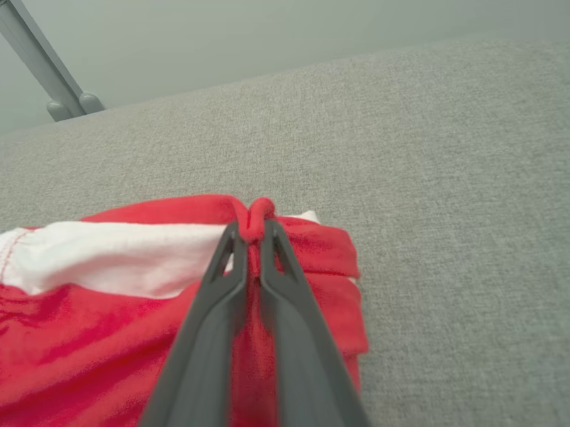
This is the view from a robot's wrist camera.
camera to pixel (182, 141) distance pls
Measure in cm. Pixel (182, 141) sits about 24.5 cm away.
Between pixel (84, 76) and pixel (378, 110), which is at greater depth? The farther one is pixel (84, 76).
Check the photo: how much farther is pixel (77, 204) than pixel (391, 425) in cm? I'd say 9.3 cm.
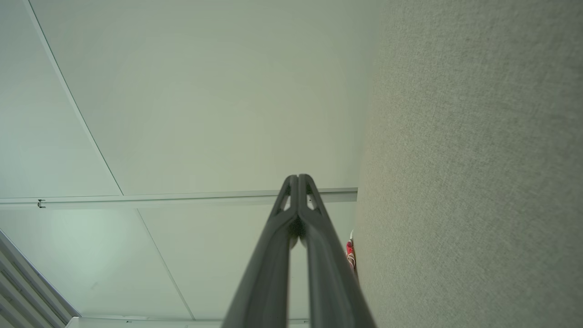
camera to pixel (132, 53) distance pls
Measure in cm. Pixel (132, 53) sits about 48.1 cm away.
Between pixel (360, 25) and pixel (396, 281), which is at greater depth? The farther one is pixel (360, 25).
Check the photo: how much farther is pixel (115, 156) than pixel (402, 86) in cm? I'd say 37.9 cm.
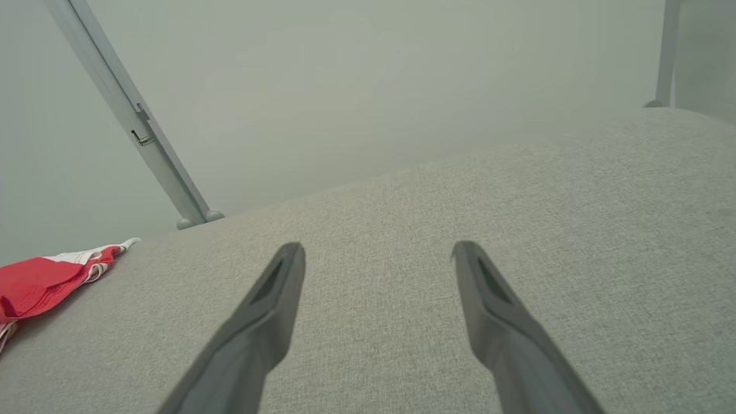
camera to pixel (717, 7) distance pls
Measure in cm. Pixel (717, 7) sits about 228.5 cm away.
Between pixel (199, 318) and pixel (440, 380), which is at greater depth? The farther one is pixel (199, 318).
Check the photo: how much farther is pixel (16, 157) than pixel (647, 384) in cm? I'd say 57.5 cm.
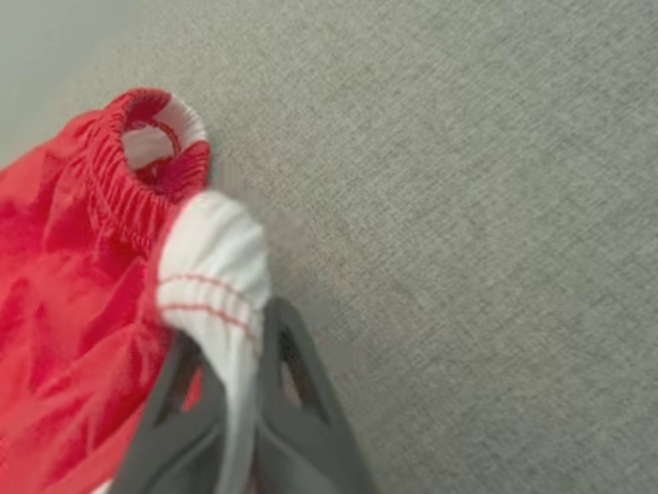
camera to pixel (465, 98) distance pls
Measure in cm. Pixel (465, 98) sits about 19.6 cm away.
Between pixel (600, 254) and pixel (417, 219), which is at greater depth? The farther one is pixel (417, 219).
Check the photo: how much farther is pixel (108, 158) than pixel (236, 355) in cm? I'd say 11.0 cm.
